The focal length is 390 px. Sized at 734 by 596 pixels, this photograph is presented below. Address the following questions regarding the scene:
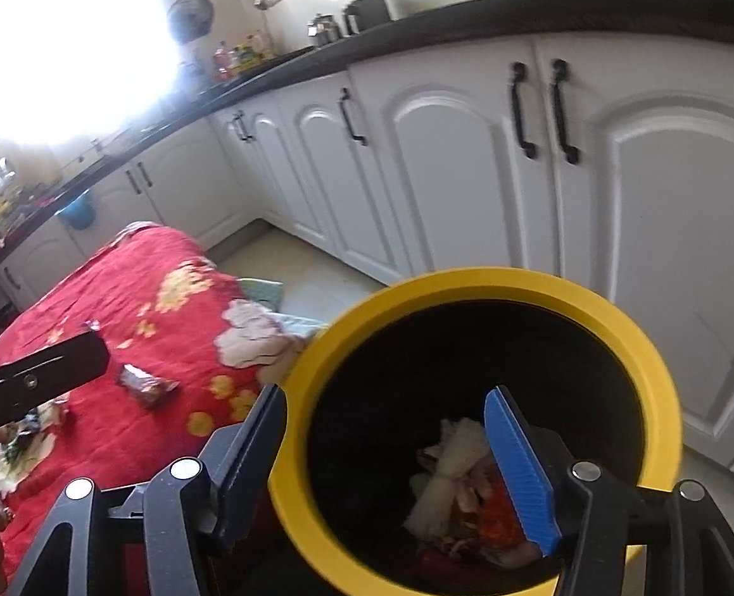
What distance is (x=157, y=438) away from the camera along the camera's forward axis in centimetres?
22.8

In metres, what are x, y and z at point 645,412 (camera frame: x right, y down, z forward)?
(0.179, 0.075, 0.196)

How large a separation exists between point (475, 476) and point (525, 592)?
0.758 ft

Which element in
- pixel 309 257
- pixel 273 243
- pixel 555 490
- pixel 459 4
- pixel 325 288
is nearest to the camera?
pixel 555 490

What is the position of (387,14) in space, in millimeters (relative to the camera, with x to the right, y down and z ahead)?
(57, -945, 1044)

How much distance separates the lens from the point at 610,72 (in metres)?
0.29

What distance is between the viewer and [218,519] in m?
0.07

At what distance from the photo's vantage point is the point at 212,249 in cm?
179.5

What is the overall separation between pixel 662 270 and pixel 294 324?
16.54 inches

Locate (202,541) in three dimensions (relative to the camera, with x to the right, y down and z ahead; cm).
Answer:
(-3.4, 4.9, 6.2)

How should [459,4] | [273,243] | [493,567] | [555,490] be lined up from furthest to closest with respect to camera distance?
[273,243], [459,4], [493,567], [555,490]

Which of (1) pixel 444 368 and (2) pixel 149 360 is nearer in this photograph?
(2) pixel 149 360

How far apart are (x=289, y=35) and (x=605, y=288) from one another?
1.90 metres

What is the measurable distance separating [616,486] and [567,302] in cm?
23.7

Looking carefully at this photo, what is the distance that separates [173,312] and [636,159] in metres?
0.50

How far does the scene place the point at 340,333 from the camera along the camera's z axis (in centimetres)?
30.7

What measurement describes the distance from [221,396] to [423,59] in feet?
1.67

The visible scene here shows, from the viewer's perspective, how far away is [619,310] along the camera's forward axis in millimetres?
244

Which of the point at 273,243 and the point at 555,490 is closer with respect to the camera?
the point at 555,490

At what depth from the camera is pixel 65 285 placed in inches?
24.68

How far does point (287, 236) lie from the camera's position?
170.5cm

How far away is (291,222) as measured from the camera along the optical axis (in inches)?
58.03

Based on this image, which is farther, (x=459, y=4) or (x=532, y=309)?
(x=459, y=4)
